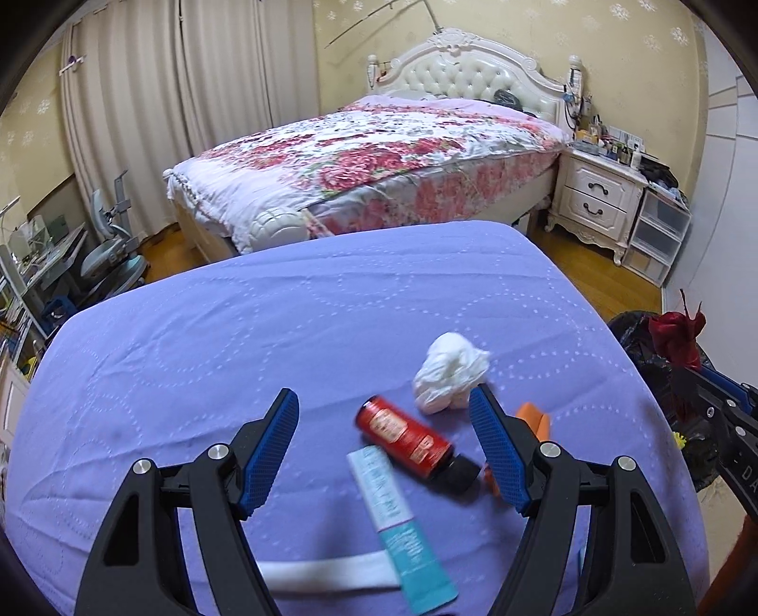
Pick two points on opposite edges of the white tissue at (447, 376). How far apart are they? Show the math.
True size ≈ 4.7 cm
Endpoints: (425, 413), (470, 342)
Apparent size = √((470 − 425)² + (413 − 342)²) = 84 px
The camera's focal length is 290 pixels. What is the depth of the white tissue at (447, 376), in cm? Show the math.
Depth = focal length × true size / apparent size = 290 × 4.7 / 84 = 16.2 cm
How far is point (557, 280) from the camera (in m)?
0.243
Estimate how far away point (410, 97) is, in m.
1.735
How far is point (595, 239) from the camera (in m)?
1.319
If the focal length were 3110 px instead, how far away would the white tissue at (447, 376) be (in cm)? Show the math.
Depth = focal length × true size / apparent size = 3110 × 4.7 / 84 = 174.0 cm
